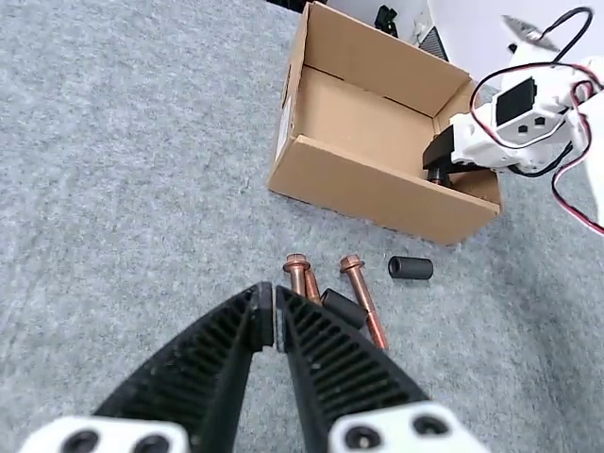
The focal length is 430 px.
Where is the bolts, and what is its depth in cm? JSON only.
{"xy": [363, 298], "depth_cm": 32.2}
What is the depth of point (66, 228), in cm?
30.4
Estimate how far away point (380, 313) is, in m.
0.335
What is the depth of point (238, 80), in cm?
43.1
